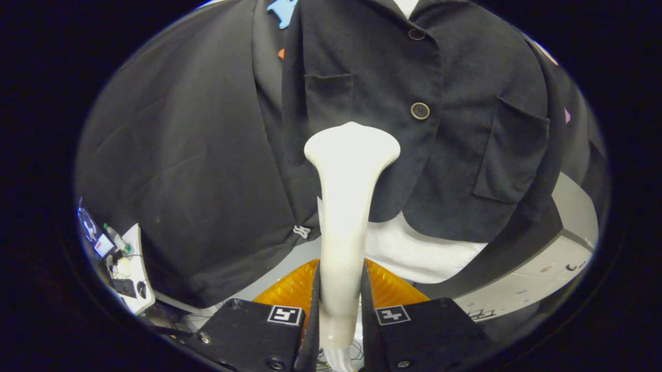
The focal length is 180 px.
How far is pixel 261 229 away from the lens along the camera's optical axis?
115.3 centimetres

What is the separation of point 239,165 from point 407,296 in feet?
3.115

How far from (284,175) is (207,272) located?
1.023 metres

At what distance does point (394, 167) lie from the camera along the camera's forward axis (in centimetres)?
21.8

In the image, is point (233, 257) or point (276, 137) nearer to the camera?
point (276, 137)

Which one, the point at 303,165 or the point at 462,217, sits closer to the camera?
the point at 462,217

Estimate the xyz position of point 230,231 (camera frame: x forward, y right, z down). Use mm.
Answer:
(958, -631, 320)

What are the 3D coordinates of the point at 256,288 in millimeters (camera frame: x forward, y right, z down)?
(1045, -581, 874)

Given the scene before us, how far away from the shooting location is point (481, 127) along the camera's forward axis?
13.5cm

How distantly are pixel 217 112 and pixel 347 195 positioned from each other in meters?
0.815

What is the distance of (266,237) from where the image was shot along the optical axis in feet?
3.998

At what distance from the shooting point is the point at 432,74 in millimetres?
136

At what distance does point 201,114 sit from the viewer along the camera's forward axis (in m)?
0.562

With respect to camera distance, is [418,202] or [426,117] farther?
[418,202]

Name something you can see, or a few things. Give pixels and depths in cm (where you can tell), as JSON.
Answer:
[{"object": "white garment steamer", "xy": [347, 208], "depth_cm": 12.9}, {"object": "white ledge", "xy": [545, 270]}, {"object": "white mannequin torso", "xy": [422, 253], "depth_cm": 26.4}, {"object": "black button-up jacket", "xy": [405, 108], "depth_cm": 17.6}]

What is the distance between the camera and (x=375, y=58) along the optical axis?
0.518ft

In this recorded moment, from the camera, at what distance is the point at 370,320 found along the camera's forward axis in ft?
0.190

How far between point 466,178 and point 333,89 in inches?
8.47
